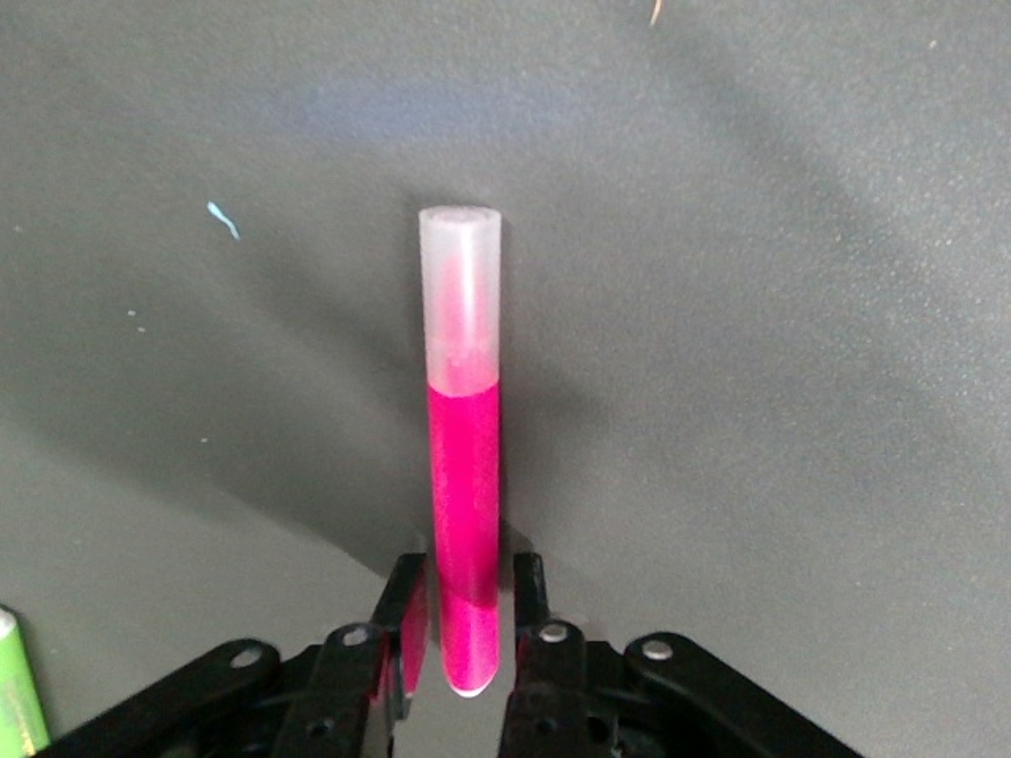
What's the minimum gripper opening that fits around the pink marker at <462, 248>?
approximately 1.4 cm
